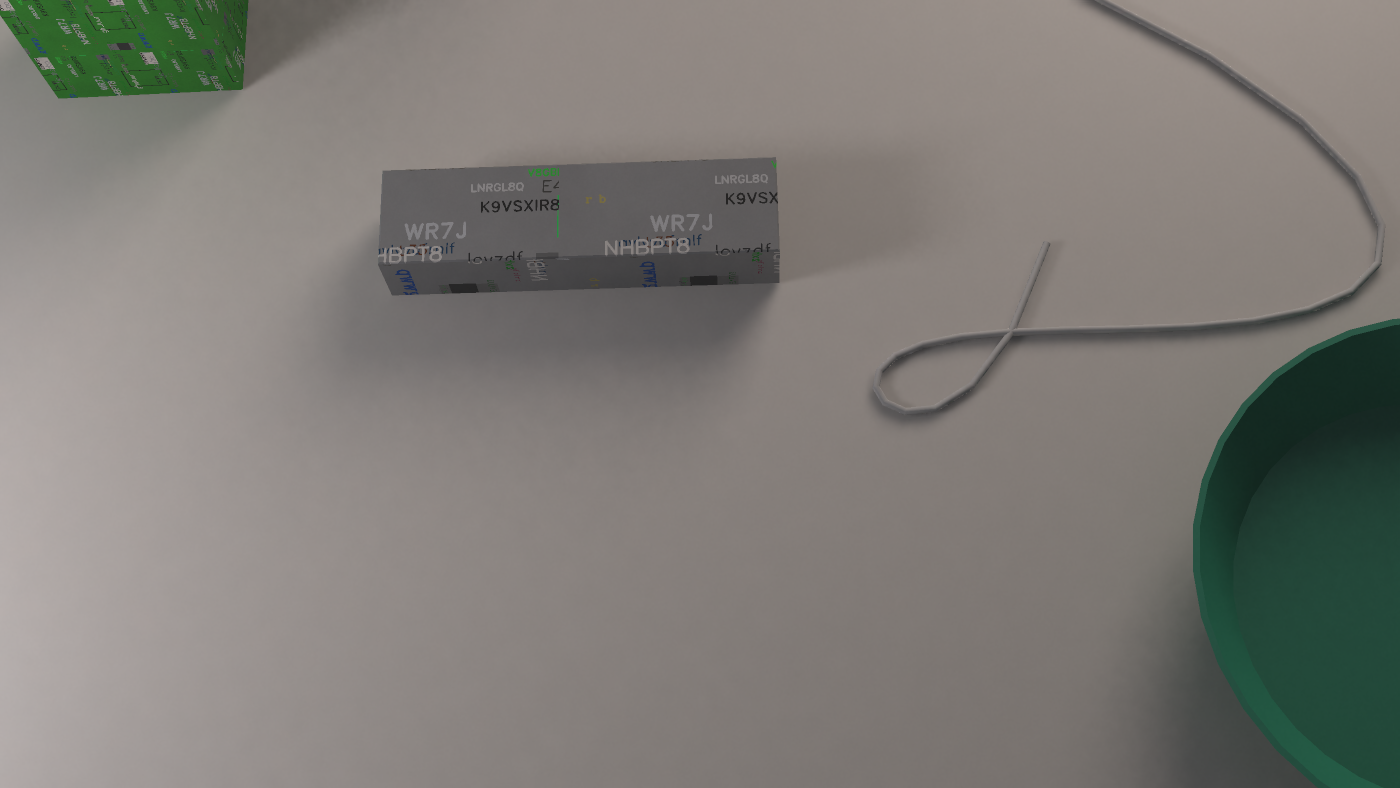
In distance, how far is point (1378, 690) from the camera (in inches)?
31.90

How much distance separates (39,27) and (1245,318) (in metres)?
0.597

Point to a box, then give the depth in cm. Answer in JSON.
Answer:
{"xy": [580, 226], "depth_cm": 87.0}

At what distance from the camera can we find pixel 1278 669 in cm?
81.5

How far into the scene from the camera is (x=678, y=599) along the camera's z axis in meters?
0.840

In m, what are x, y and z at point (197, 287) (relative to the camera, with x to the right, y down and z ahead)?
(-0.248, -0.053, 0.907)

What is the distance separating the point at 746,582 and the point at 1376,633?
282 millimetres

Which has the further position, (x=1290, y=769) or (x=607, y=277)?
(x=607, y=277)

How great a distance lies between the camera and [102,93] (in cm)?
94.5

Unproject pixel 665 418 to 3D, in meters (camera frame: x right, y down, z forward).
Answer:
(-0.016, 0.012, 0.873)

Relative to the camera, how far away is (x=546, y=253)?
866mm

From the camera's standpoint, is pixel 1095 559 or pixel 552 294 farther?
pixel 552 294

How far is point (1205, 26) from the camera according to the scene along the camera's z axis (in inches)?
37.05

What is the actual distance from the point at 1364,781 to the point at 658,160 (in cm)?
43.9

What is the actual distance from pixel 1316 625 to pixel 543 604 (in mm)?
348

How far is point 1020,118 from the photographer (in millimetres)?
925

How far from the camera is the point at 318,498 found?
0.864 meters
